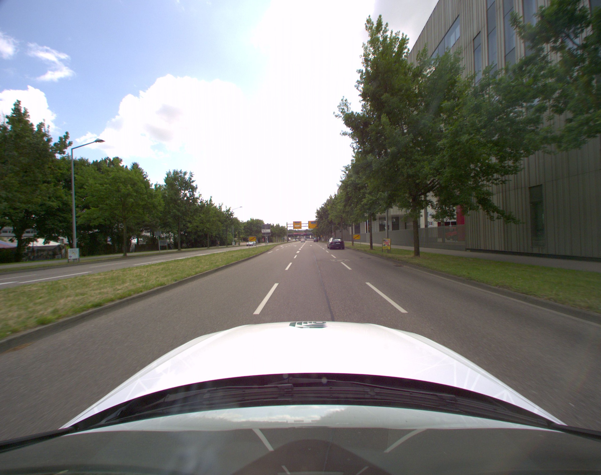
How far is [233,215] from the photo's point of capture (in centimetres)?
5417

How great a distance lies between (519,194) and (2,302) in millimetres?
22468

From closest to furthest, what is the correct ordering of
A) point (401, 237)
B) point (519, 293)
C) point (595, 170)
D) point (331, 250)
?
1. point (519, 293)
2. point (595, 170)
3. point (331, 250)
4. point (401, 237)

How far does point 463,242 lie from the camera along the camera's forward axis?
1917 cm

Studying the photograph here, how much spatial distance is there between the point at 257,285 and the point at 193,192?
108 feet

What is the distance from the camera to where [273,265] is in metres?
12.0

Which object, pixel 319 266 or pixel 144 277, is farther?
pixel 319 266

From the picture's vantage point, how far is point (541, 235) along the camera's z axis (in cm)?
1318

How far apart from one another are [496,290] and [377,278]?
321 centimetres

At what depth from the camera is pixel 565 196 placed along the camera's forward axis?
37.6ft

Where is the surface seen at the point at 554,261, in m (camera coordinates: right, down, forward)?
(12.00, 1.19, 10.79)

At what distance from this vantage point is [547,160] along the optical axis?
12.2 metres

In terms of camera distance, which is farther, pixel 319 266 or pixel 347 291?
pixel 319 266

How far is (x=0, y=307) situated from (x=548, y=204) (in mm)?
21205

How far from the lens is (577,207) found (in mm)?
10930

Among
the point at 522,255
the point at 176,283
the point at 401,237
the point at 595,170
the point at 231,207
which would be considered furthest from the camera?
the point at 231,207

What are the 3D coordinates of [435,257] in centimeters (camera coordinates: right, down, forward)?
(812, 128, 1397)

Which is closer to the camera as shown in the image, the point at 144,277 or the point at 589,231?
the point at 144,277

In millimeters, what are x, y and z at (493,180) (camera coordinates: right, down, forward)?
(11014, -3199, 13104)

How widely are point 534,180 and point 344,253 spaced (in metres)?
12.7

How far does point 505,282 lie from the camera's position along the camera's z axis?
6198 millimetres

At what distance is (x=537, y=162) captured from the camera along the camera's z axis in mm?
12756

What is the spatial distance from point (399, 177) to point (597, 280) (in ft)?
22.6
